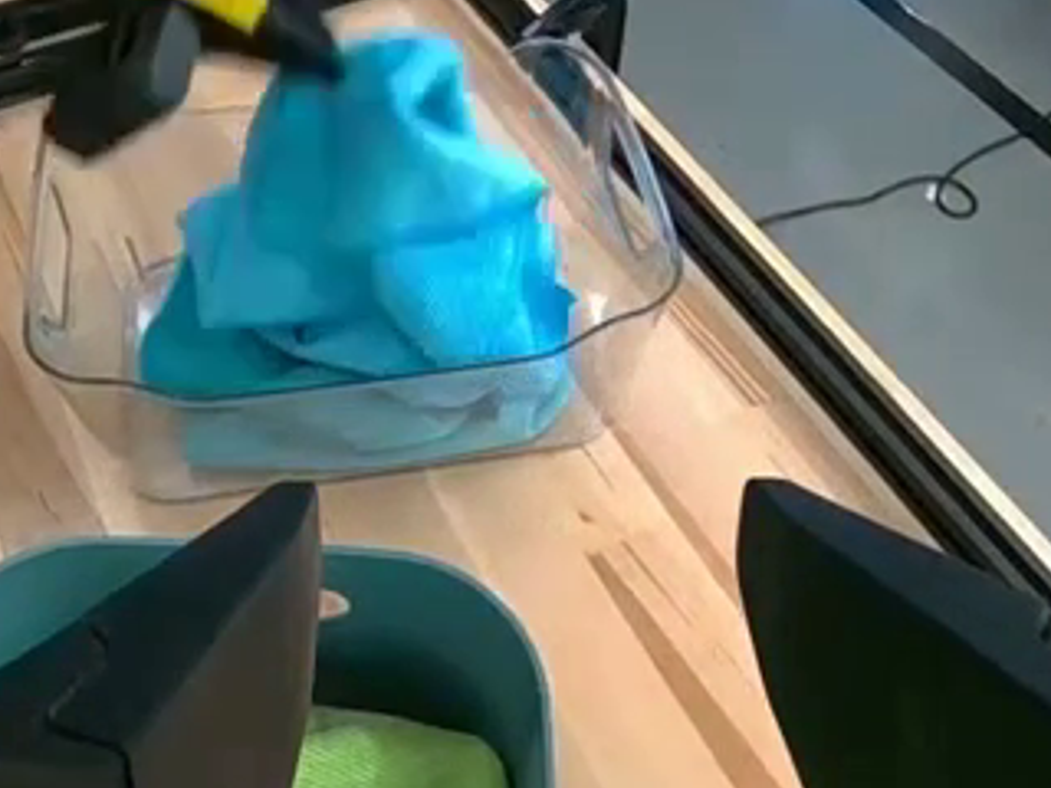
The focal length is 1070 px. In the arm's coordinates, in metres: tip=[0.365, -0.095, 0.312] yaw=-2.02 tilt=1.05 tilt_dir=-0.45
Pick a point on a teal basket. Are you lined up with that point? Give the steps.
Teal basket: pixel (428, 658)
Where the gripper would land if lowered vertically: below the picture
Gap right in the picture ~ -0.018 m
Gap up in the picture ~ 0.088 m
Picture right, in the arm's axes = (cos(yaw), sin(yaw)) = (cos(-2.02), sin(-2.02)) = (-0.434, -0.901)
Picture up, in the arm's axes = (-sin(yaw), cos(yaw)) = (0.901, -0.434)
Move = gap right * picture right + gap up * picture up = -0.018 * (-0.434, -0.901) + 0.088 * (0.901, -0.434) = (0.087, -0.022) m
New position = tip + move = (0.365, -0.095) + (0.087, -0.022) = (0.452, -0.117) m
Length of the move = sqrt(0.087**2 + (-0.022)**2) = 0.090 m
Lined up (within 0.02 m)? 0.090 >= 0.02, so no
